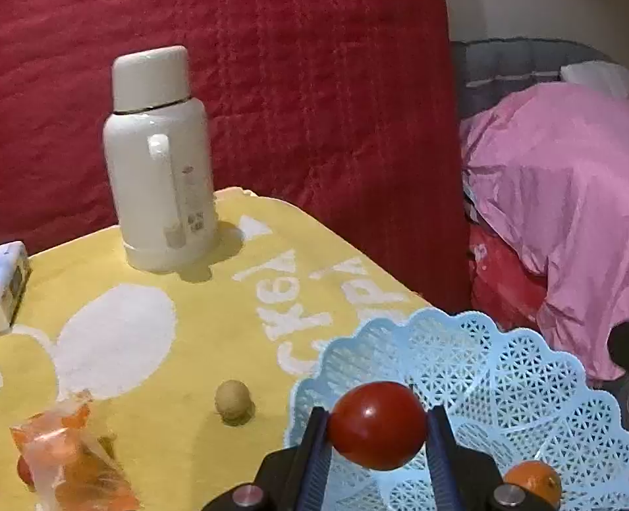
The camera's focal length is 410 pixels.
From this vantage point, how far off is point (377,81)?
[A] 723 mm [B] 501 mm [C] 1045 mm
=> C
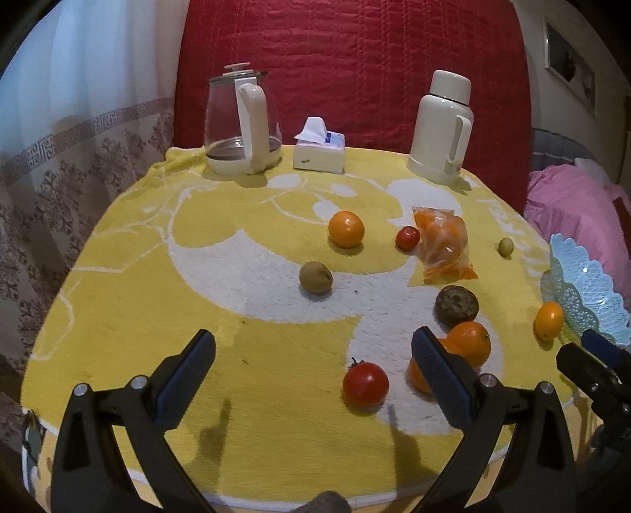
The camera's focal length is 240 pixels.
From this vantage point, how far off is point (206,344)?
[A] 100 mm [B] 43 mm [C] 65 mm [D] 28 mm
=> A
